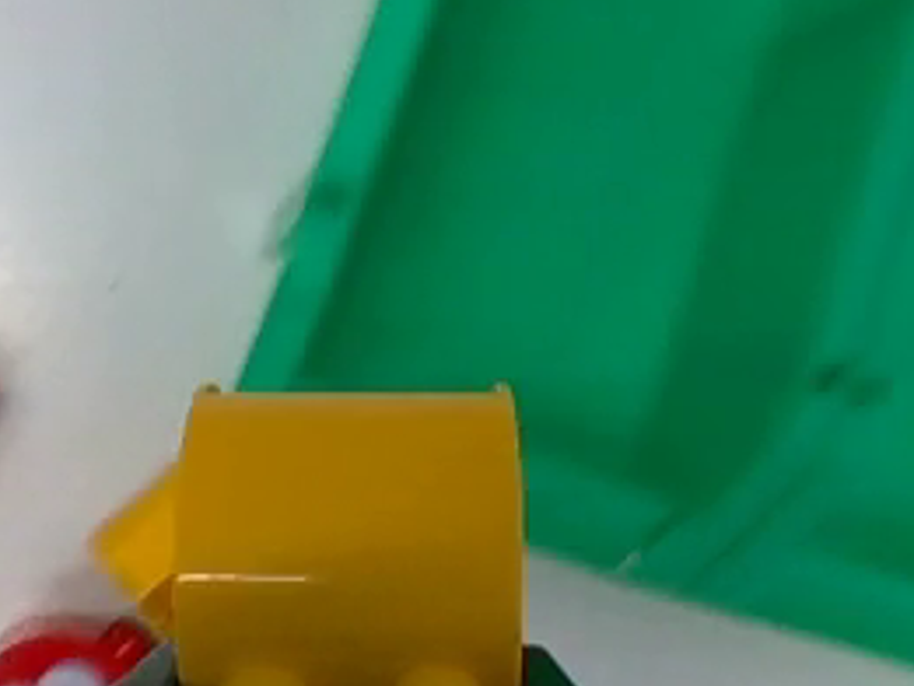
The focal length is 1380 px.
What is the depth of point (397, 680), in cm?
12.8
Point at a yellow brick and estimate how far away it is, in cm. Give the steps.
Pixel: (351, 568)
Endpoints: (180, 666), (520, 666)
Size in the image = 520 − 180 = 340 px
Physical size ≈ 3.2 cm
Distance = focal length × physical size / size in the image = 1380 × 3.2 / 340 = 13.0 cm
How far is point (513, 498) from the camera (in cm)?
12.8
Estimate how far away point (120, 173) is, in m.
0.328
